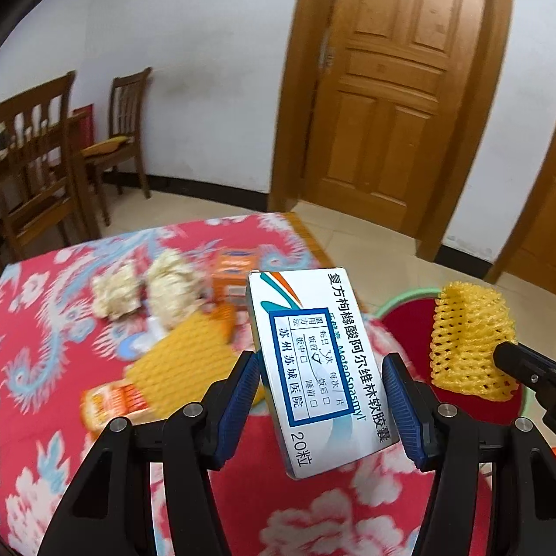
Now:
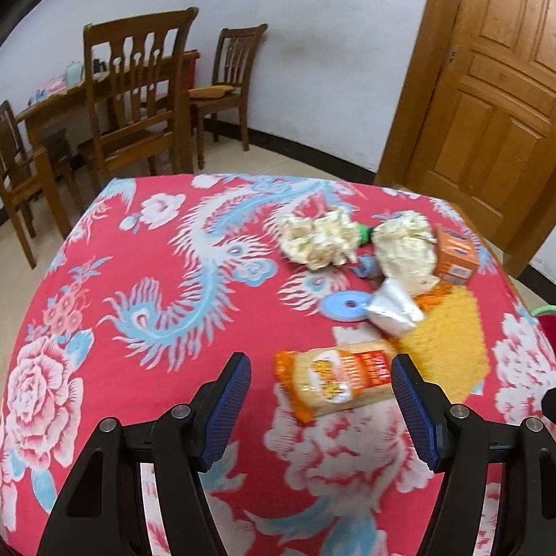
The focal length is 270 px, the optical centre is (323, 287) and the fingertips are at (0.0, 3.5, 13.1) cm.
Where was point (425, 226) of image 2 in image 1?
[176, 261]
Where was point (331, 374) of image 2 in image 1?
[102, 404]
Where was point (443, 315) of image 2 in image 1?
[173, 342]
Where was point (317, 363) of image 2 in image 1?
[95, 397]
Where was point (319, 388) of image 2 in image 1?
[93, 416]
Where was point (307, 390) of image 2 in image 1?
[88, 418]
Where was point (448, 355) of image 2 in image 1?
[168, 377]
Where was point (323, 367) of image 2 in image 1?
[98, 399]
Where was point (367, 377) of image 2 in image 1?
[127, 404]
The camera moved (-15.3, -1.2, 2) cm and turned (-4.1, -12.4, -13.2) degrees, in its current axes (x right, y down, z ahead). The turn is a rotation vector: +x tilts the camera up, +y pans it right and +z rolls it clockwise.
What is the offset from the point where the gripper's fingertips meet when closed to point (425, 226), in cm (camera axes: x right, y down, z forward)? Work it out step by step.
Same point in image 1: (176, 261)
Lens distortion: too large to triangulate
Depth ≈ 20.5 cm
Right of the camera ≈ 8.3 cm
Down from the camera ≈ -4.9 cm
From the fingertips = (right, down, depth) - fingertips = (8.3, -4.9, 20.5) - (0.0, 3.5, 13.1) = (8.3, -8.4, 7.4) cm
Would the fingertips close on that exact spot? no
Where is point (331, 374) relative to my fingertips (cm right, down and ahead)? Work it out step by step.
Same point in image 1: (102, 404)
Lens distortion: too large to triangulate
Depth ≈ 15.8 cm
Right of the camera = (x - centre x) × depth / focal length = (331 - 323) × 15.8 / 270 = 0.5 cm
Down from the camera = (y - centre y) × depth / focal length = (374 - 287) × 15.8 / 270 = 5.1 cm
From the fingertips = (right, down, depth) - fingertips = (0.5, 5.1, 15.8) - (0.0, 3.5, 13.1) = (0.5, 1.6, 2.7) cm
Would the fingertips close on that exact spot? no
